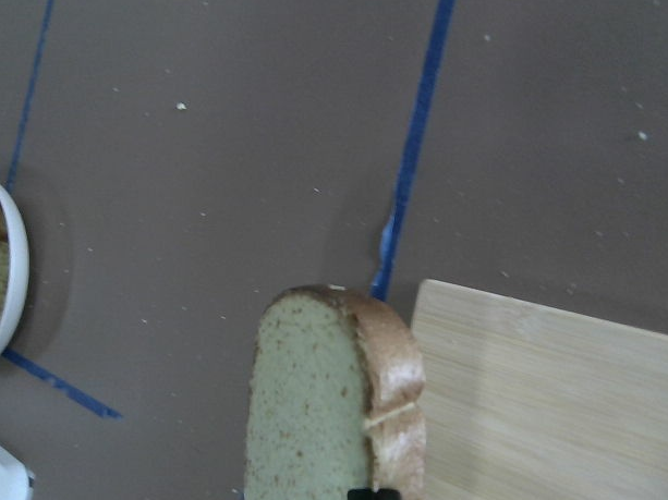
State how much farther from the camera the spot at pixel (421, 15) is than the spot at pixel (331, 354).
126 millimetres

